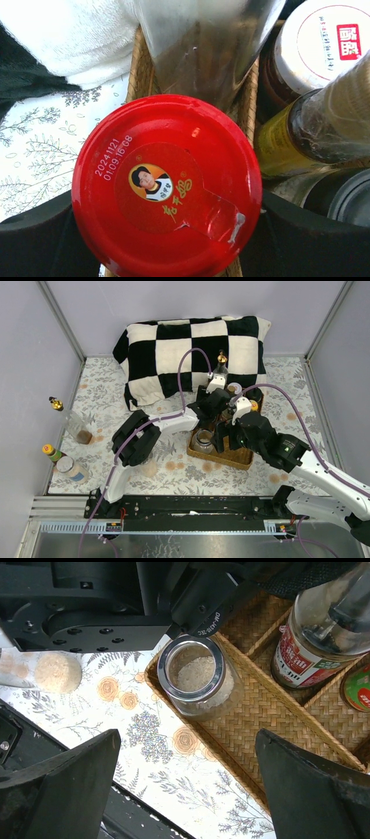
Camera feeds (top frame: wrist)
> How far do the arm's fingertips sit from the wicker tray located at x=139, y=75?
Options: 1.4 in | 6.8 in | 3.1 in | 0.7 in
3.1 in
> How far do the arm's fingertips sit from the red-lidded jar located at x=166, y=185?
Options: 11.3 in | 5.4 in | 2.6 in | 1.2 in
2.6 in
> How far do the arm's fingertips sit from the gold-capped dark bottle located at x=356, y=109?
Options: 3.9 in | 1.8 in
3.9 in
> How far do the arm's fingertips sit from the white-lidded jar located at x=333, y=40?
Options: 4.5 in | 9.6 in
4.5 in
